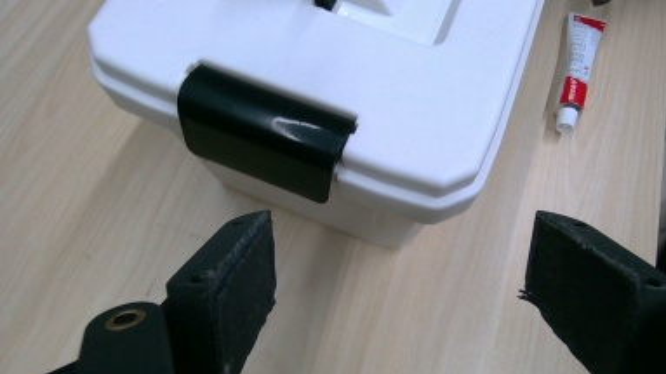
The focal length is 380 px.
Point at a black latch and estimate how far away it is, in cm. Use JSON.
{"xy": [256, 131], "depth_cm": 13.9}
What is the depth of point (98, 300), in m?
0.26
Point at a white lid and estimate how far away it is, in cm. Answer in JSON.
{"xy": [567, 119], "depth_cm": 29.9}
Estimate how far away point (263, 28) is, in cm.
15.3
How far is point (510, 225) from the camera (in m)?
0.29
